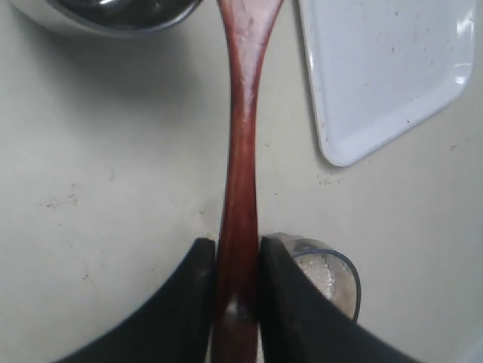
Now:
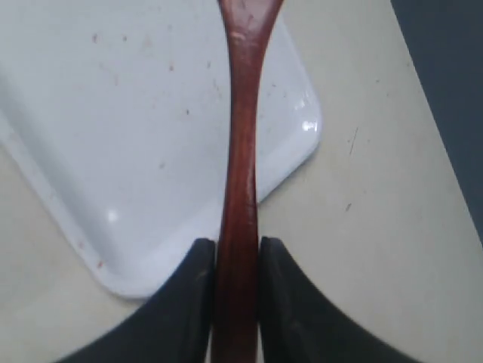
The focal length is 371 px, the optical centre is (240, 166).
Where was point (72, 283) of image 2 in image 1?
[305, 147]
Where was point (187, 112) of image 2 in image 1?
[394, 49]
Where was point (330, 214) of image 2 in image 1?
[440, 149]
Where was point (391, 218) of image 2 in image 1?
[473, 165]
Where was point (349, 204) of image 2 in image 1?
[454, 146]
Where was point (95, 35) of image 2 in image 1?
out of view
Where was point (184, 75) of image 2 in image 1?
[402, 20]
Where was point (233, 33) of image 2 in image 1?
moved
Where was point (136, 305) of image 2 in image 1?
[326, 172]
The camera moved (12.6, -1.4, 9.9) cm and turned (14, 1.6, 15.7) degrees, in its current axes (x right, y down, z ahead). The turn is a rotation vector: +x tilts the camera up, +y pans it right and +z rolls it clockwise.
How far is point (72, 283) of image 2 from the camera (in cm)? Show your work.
Match in image 1: (305, 147)
Lens distortion: small
Without the rotation = (305, 147) rotated by (-14, -1.6, -15.7) degrees = (300, 221)
Disparity in x = 300 − 72 = 228 px
Pixels from centre = 300 − 240 = 60 px
Depth = (focal length × move right − pixels from centre × move ahead) / disparity = (371 × 12.6 − 60 × 9.9) / 228 = (4674.6 − 594) / 228 = 4080.6 / 228 = 17.9 cm
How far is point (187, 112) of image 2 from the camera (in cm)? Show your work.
Match in image 1: (394, 49)
Lens distortion: small
Without the rotation = (394, 49) rotated by (-14, -1.6, -15.7) degrees = (351, 110)
Disparity in x = 351 − 187 = 164 px
Pixels from centre = 351 − 240 = 111 px
Depth = (focal length × move right − pixels from centre × move ahead) / disparity = (371 × 12.6 − 111 × 9.9) / 164 = (4674.6 − 1098.9) / 164 = 3575.7 / 164 = 21.8 cm
